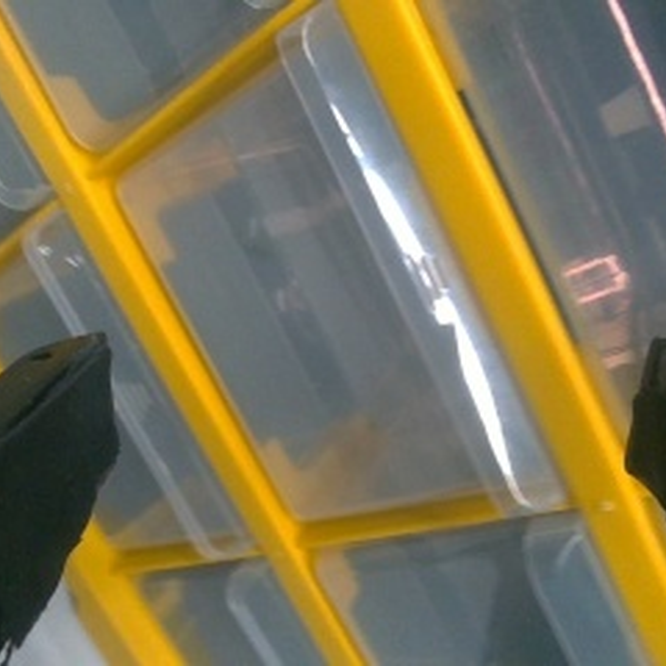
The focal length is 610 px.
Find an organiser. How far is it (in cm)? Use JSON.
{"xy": [278, 215], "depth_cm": 14.4}
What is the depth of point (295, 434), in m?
0.168
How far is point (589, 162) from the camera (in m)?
0.117
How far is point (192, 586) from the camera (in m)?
0.218
